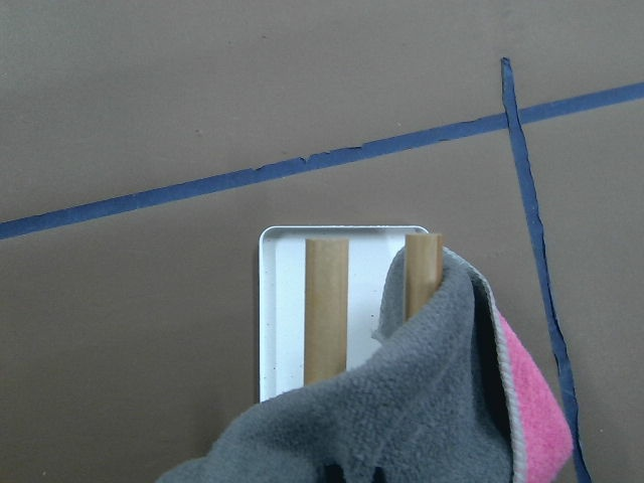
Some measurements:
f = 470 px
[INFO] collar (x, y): collar not visible
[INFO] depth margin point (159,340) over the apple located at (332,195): no apple in this image
[INFO] point (344,419) camera depth: 13 cm
[INFO] pixel of the rods: (325,306)
